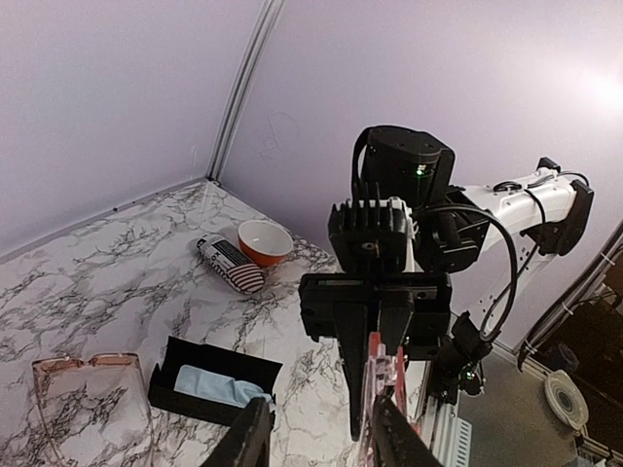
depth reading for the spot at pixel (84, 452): 255 millimetres
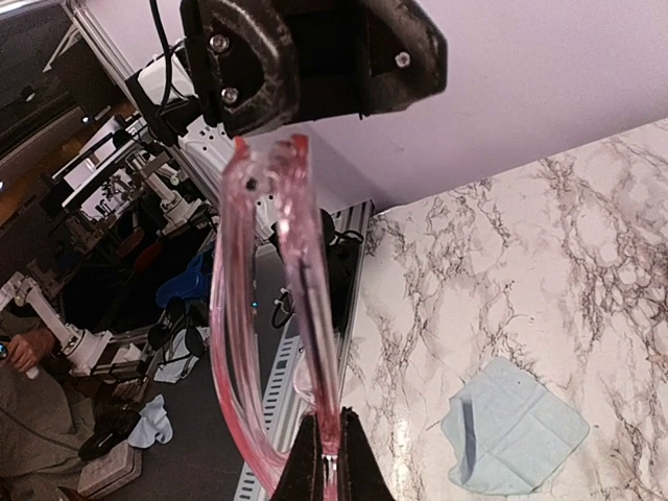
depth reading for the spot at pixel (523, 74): 495 millimetres
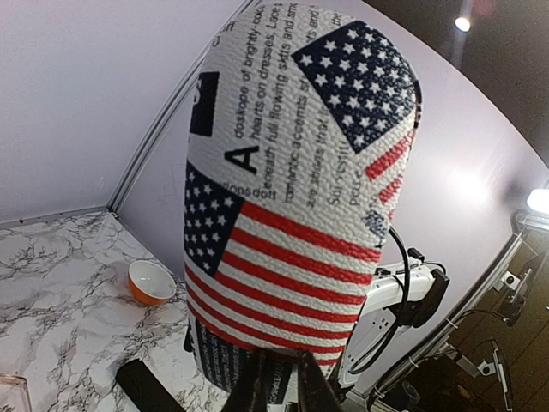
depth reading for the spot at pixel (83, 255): 549 millimetres
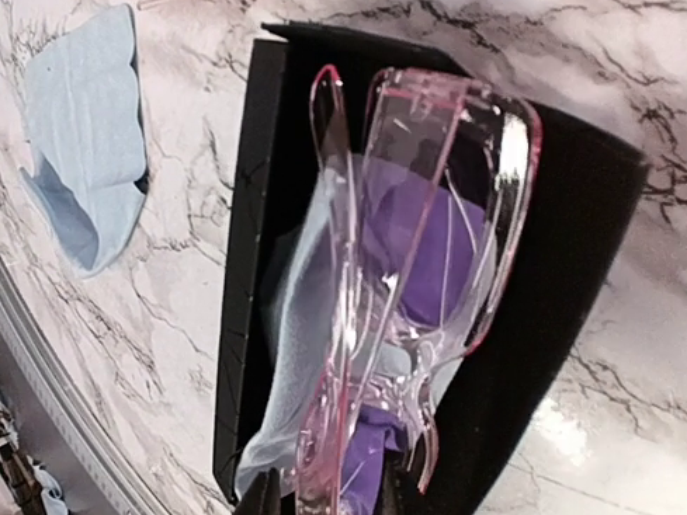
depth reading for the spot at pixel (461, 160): 95 millimetres
